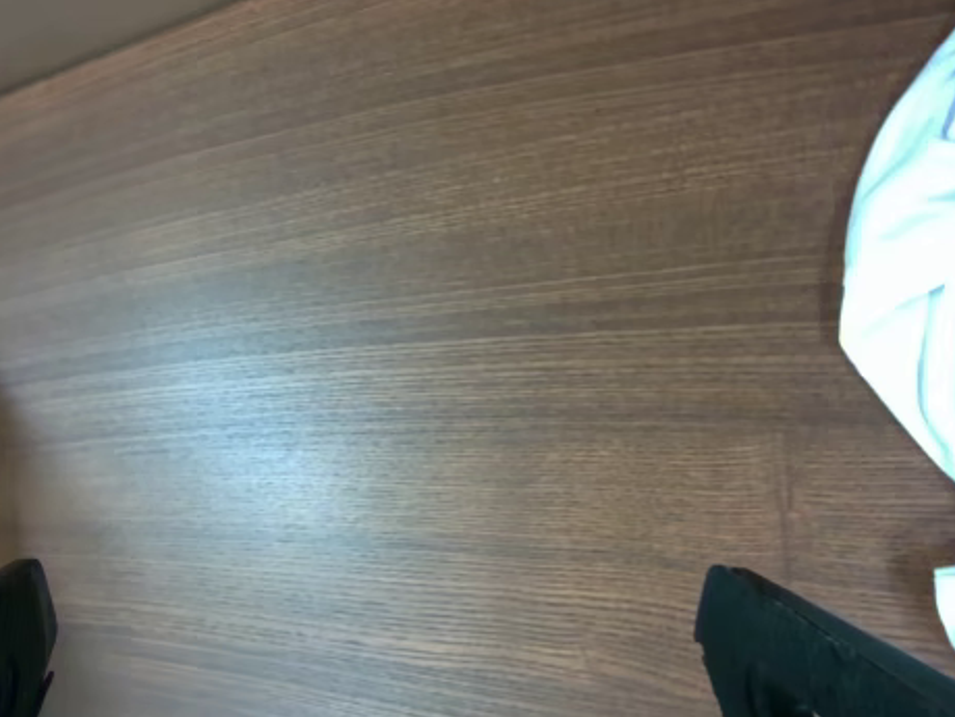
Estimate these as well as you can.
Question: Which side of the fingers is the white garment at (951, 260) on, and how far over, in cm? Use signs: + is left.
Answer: -20.2

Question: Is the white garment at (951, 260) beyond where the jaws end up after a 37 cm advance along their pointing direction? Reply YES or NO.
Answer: NO

